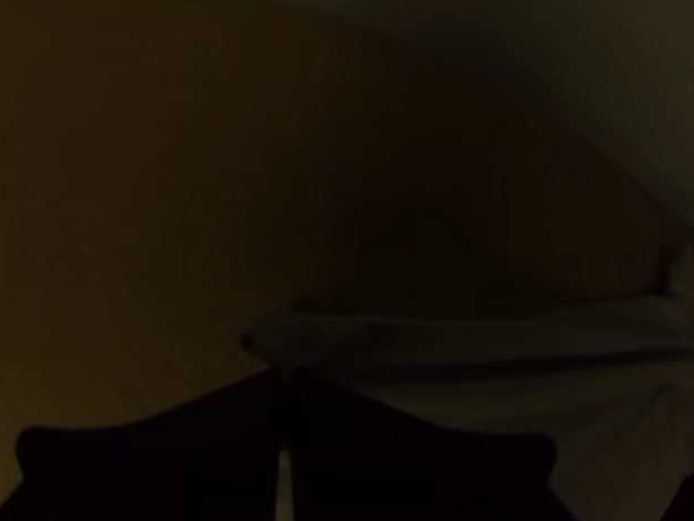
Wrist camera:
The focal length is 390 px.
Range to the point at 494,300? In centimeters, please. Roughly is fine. It's roughly 23 cm from the lens.
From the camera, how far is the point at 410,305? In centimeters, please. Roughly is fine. Roughly 20 cm.
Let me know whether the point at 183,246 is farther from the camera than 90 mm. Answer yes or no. Yes.
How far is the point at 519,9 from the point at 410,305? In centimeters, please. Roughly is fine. Just about 25 cm.
